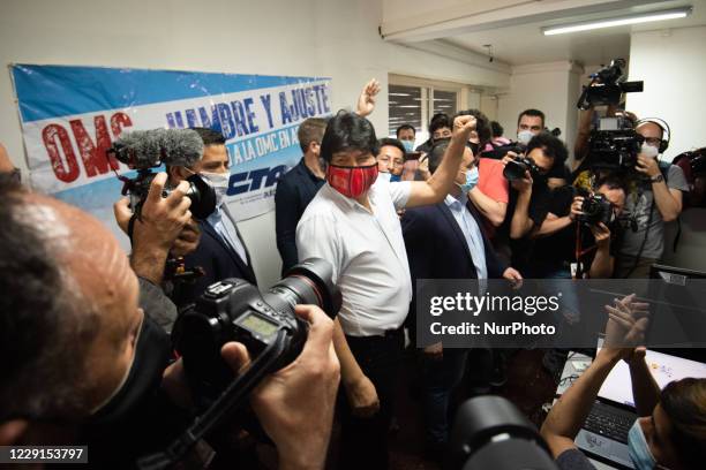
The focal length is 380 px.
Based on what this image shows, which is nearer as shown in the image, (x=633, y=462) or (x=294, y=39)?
(x=633, y=462)

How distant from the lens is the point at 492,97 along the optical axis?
25.6ft

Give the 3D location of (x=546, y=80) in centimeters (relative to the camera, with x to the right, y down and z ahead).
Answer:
(374, -300, 745)

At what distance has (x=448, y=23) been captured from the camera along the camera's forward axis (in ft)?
11.4

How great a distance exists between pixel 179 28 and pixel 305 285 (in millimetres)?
2148

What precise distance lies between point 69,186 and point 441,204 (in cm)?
175

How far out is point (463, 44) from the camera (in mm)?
5355

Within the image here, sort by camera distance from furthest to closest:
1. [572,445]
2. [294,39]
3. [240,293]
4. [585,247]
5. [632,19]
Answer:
[632,19]
[294,39]
[585,247]
[572,445]
[240,293]

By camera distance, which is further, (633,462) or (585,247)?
(585,247)

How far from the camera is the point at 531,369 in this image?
9.18 feet

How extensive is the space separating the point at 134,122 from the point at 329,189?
1.25 metres

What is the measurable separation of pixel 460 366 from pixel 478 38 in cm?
468

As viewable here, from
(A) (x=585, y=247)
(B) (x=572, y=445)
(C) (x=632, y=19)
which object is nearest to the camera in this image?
(B) (x=572, y=445)

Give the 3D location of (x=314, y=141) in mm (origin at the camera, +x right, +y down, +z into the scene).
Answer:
(-248, -603, 2471)

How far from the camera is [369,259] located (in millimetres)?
1401

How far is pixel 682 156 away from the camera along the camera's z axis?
2629 millimetres

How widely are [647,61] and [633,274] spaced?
3531 millimetres

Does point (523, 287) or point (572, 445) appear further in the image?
point (523, 287)

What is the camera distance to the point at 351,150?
56.3 inches

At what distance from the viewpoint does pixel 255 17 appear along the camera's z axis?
8.66ft

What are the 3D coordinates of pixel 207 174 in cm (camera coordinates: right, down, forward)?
(-63, -26, 167)

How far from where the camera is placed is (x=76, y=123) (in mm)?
1786

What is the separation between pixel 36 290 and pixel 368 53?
3.83 metres
